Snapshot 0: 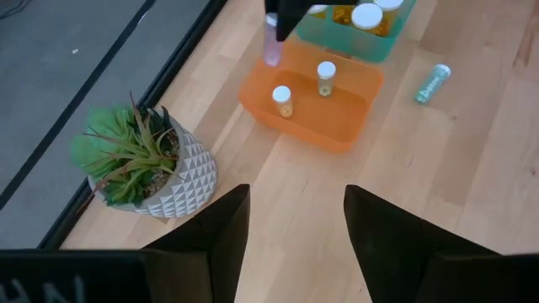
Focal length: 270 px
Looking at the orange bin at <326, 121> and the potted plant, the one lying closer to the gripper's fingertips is the potted plant.
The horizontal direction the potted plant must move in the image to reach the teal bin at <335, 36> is right.
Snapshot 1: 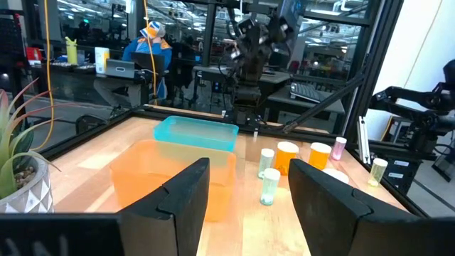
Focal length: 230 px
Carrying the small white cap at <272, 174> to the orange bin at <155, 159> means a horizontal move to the left in the frame.
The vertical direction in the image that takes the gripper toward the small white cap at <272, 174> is down.
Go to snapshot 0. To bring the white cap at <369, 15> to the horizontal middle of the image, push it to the left.
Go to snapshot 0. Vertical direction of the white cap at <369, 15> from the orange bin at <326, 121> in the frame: up
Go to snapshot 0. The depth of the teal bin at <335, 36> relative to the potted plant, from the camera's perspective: farther.
